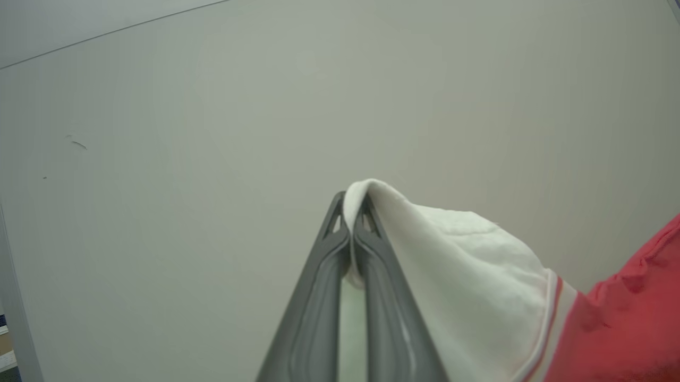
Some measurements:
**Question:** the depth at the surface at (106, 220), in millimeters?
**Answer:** 338 mm

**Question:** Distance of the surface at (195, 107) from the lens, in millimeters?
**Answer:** 363 mm

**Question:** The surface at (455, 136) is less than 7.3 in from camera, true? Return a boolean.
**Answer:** false

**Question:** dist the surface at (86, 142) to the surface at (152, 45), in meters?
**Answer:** 0.173 m

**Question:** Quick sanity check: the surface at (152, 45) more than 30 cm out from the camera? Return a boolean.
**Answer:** true

